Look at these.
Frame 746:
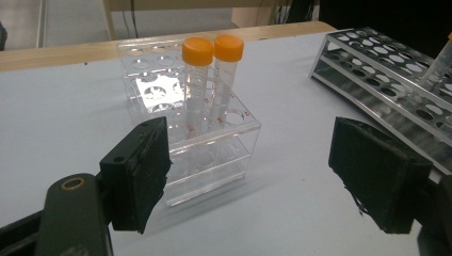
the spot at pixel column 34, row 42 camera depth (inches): 63.8
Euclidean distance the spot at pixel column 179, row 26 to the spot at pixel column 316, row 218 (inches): 84.4
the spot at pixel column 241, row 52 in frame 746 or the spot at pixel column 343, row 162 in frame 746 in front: spot at pixel column 343, row 162 in frame 746
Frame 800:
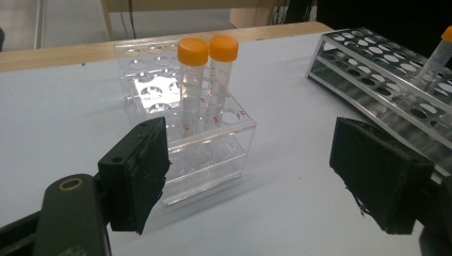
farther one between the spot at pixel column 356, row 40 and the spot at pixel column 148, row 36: spot at pixel column 148, row 36
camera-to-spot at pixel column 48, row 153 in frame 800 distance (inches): 8.7
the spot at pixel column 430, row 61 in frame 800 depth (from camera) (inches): 10.3
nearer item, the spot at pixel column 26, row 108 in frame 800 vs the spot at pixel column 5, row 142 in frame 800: spot at pixel column 5, row 142 in frame 800
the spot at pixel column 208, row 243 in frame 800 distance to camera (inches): 7.2
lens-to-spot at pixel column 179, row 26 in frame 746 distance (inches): 80.6
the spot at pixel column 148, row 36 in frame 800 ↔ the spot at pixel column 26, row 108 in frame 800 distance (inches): 70.4
